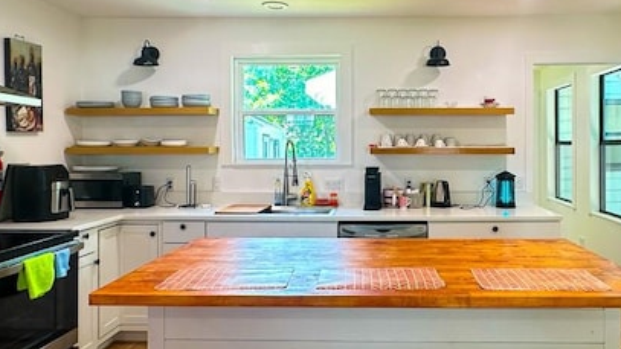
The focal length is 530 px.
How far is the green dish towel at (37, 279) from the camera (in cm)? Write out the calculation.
Endpoints: (36, 254), (36, 299)
Real size ≈ 22.2 cm
Apparent size = 299 − 254 = 45 px
Depth = focal length × real size ÷ apparent size = 530 × 22.2 ÷ 45 = 261.5 cm
